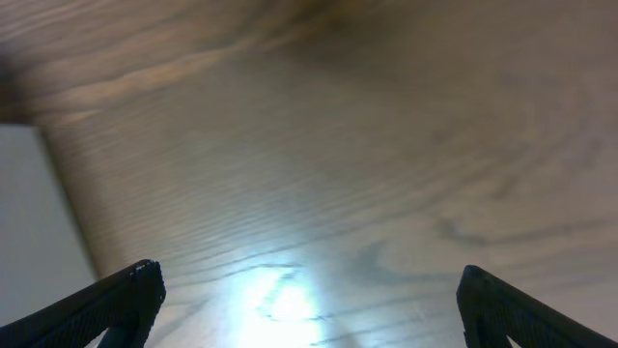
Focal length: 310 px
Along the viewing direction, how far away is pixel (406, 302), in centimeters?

Maybe 26.8 cm.

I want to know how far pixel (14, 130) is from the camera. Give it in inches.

It's 9.5 in away.

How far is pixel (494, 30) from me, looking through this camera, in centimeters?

Maybe 24.6 cm.

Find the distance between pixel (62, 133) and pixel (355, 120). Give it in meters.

The distance is about 0.245 m.

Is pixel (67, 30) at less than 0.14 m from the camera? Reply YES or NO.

NO

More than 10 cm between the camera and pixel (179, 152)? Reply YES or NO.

YES

